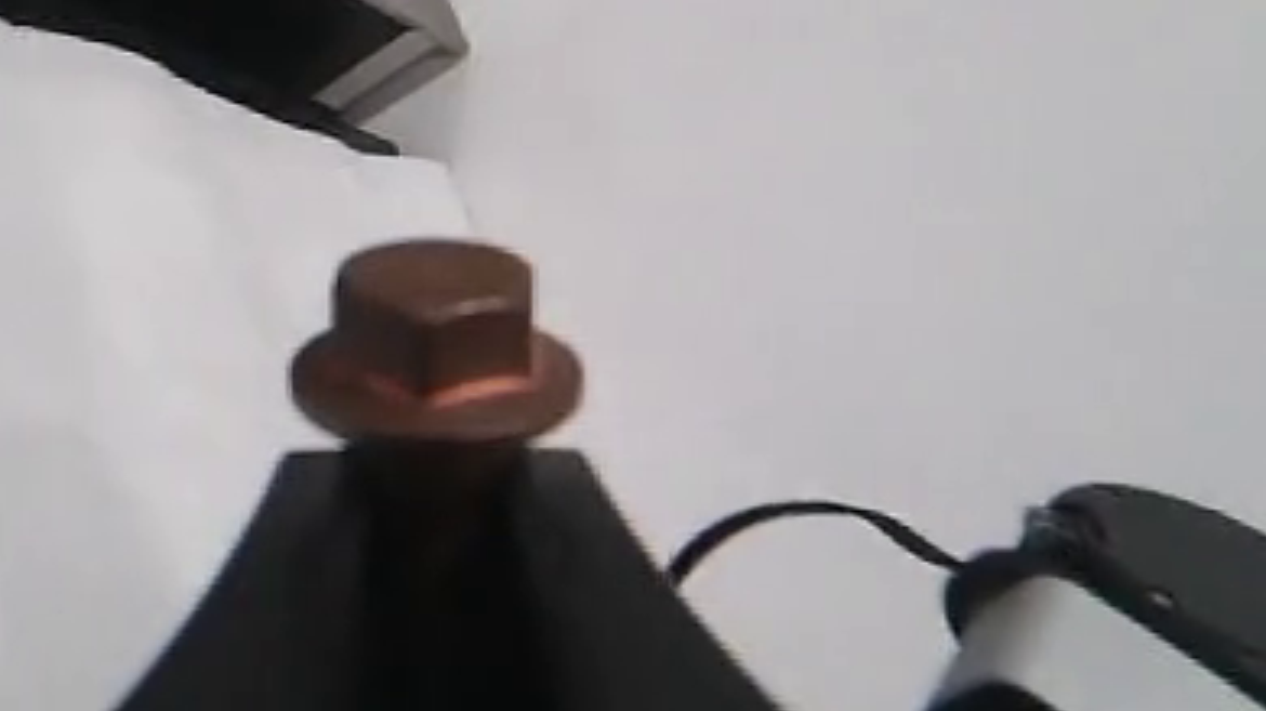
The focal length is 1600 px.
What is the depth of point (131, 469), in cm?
52.3
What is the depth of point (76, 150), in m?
0.601
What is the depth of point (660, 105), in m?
0.895
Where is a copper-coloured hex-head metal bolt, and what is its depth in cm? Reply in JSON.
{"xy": [433, 358], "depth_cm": 9.8}
